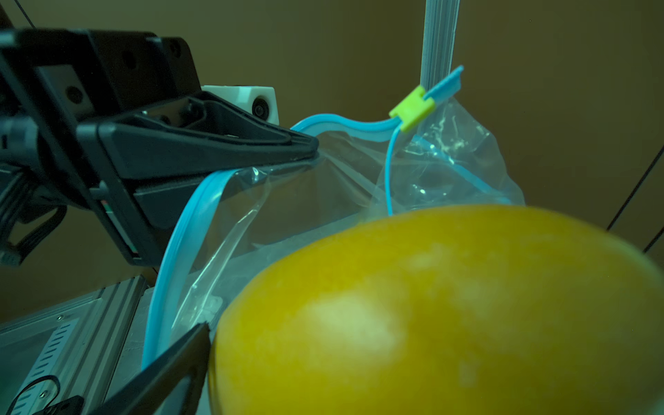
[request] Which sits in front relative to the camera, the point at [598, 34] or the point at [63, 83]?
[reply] The point at [63, 83].
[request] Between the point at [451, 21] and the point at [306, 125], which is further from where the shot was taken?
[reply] The point at [451, 21].
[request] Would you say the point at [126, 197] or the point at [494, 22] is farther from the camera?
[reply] The point at [494, 22].
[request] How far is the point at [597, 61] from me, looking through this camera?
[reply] About 28.6 centimeters.
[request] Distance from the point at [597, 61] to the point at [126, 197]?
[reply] About 48.8 centimeters.
